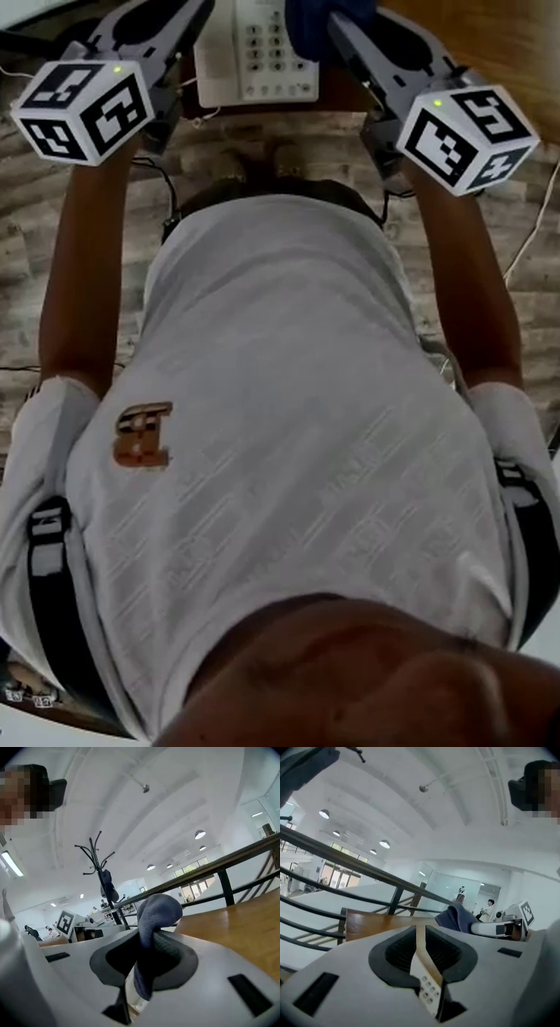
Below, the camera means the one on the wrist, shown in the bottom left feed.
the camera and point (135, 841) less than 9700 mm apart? yes
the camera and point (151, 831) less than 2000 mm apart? no
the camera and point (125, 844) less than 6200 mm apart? yes
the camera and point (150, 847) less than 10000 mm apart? yes
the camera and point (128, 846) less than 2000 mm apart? no
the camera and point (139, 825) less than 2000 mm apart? no
